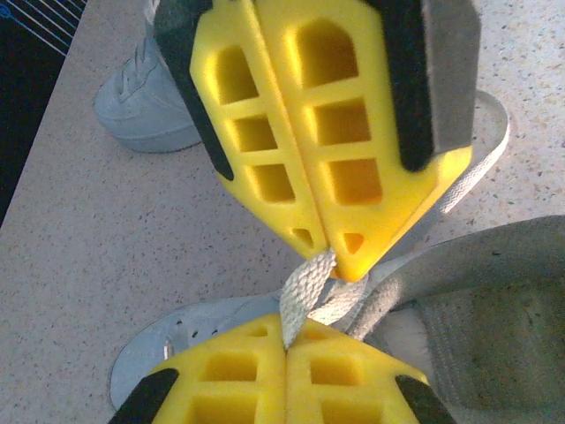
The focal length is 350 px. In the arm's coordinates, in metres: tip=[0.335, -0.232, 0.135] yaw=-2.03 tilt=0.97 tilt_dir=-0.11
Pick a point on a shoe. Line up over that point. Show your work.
Shoe: at (139, 108)
Going straight down, the gripper lands at: (385, 350)
Gap right in the picture ≈ -0.167 m
Gap up in the picture ≈ 0.186 m
Picture right, in the arm's axes = (cos(yaw), sin(yaw)) = (cos(-2.03), sin(-2.03)) = (-0.443, -0.896)
Picture up, in the arm's axes = (-sin(yaw), cos(yaw)) = (0.896, -0.443)
Move = gap right × picture right + gap up × picture up = -0.167 × (-0.443, -0.896) + 0.186 × (0.896, -0.443) = (0.241, 0.067) m
Goal = tip + move = (0.335, -0.232) + (0.241, 0.067) = (0.576, -0.165) m
Length of the move = √(0.241² + 0.067²) = 0.250 m
Lined up before the move (within 0.02 m)? 0.250 ≥ 0.02, so no
